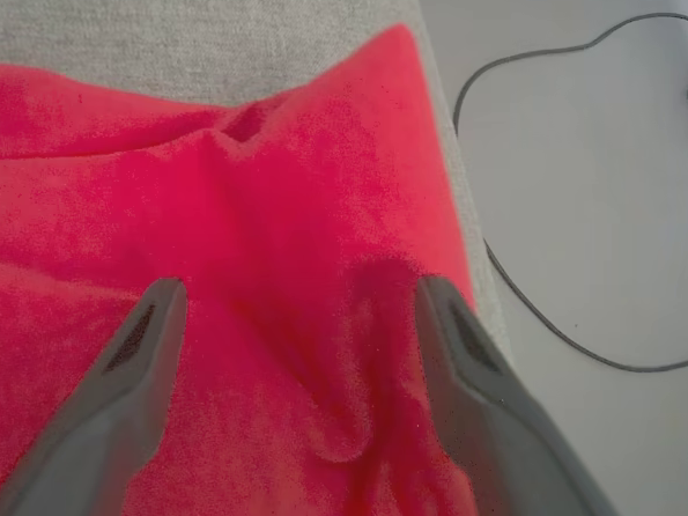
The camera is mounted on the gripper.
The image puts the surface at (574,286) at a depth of 89.2 centimeters.
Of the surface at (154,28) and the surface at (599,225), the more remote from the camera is the surface at (599,225).
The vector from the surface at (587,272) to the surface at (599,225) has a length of 8.6 centimeters.
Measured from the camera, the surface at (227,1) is 19.5 centimeters away.
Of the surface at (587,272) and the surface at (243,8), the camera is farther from the surface at (587,272).
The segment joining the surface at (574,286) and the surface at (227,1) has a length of 80.4 centimeters.
